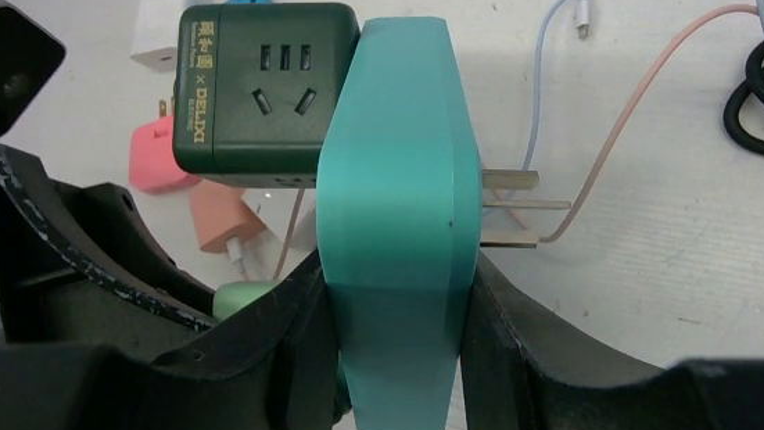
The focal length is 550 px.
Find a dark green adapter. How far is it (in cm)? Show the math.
Pixel: (266, 86)
Opposite edges: (263, 182), (268, 4)
Apparent size = √((268 - 263)² + (182 - 4)²) = 178 px
True size ≈ 5.6 cm
Depth = focal length · true size / apparent size = 550 · 5.6 / 178 = 17.3 cm
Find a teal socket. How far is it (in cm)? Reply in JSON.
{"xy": [394, 253], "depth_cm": 10.6}
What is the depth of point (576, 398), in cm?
5.6
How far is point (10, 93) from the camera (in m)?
0.19
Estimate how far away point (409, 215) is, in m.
0.10
